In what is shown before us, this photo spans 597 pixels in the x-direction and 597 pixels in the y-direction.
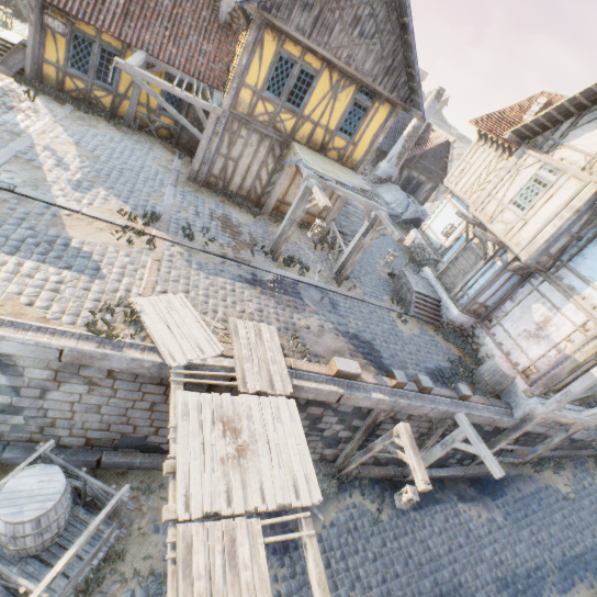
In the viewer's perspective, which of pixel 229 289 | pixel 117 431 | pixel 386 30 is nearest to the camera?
pixel 117 431

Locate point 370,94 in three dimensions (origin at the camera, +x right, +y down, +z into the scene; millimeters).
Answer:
(2591, -7338, 12249)

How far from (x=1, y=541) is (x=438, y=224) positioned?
1988cm

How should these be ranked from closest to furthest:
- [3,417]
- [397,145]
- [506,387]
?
[3,417] → [506,387] → [397,145]

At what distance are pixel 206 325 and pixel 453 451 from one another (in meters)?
9.70

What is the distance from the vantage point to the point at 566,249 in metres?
11.8

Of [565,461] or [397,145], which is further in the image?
[397,145]

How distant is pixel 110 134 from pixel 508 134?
15296mm

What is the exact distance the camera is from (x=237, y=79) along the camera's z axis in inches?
444

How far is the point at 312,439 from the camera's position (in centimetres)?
987

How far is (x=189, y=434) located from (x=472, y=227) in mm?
13230

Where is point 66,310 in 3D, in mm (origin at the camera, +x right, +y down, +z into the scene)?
(-4430, 205, 6802)

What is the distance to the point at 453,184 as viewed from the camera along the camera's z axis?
59.1 ft

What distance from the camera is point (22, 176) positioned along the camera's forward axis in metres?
8.96

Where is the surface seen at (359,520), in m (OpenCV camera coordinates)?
(1.74, 6.29, 10.27)

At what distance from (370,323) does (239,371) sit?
19.5ft

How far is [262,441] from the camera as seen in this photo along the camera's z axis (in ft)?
21.3

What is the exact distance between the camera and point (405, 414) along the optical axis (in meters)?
10.4

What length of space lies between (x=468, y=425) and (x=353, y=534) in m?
4.38

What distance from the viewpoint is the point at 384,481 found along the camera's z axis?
11.7 meters

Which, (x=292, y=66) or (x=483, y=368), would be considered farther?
(x=483, y=368)

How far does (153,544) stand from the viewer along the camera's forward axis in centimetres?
765

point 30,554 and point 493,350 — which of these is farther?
point 493,350
